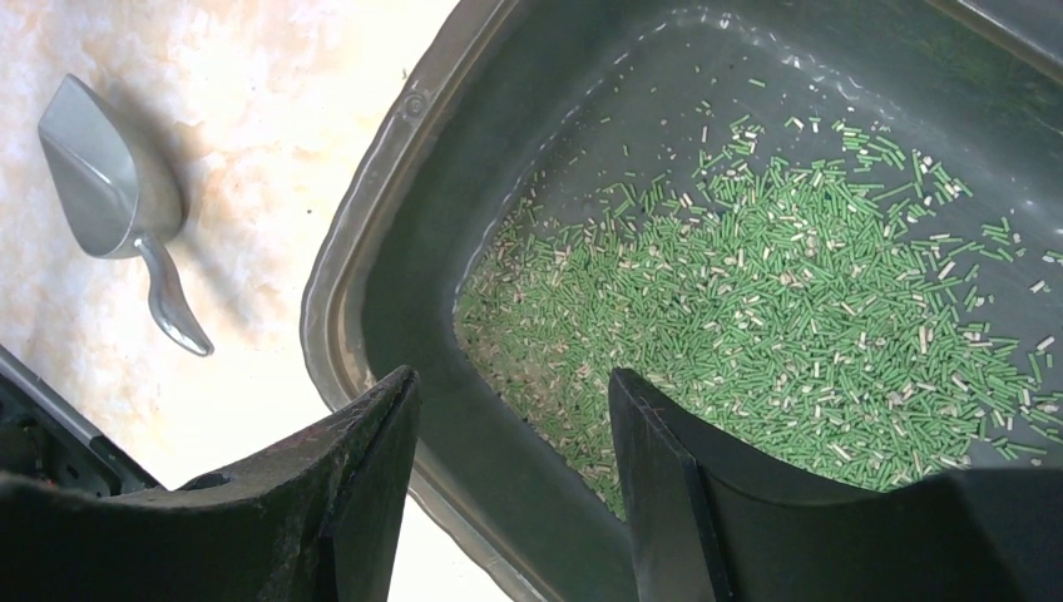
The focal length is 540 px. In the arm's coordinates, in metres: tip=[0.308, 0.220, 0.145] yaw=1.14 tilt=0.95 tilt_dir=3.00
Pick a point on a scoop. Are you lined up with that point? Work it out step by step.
Scoop: pixel (112, 176)
Going straight down, the gripper lands at: (613, 352)
Offset right in the picture ≈ -0.354 m
Offset up in the picture ≈ 0.116 m
Picture right, in the arm's axes = (cos(yaw), sin(yaw)) = (cos(1.14), sin(1.14)) = (0.418, 0.909)
Picture up, in the arm's axes = (-sin(yaw), cos(yaw)) = (-0.909, 0.418)
Move = offset right × picture right + offset up × picture up = -0.354 × (0.418, 0.909) + 0.116 × (-0.909, 0.418) = (-0.253, -0.273) m
Target = tip + move = (0.308, 0.220) + (-0.253, -0.273) = (0.055, -0.053) m
Length of the move = √((-0.253)² + (-0.273)²) = 0.372 m
Lined up (within 0.02 m)? 0.372 ≥ 0.02, so no
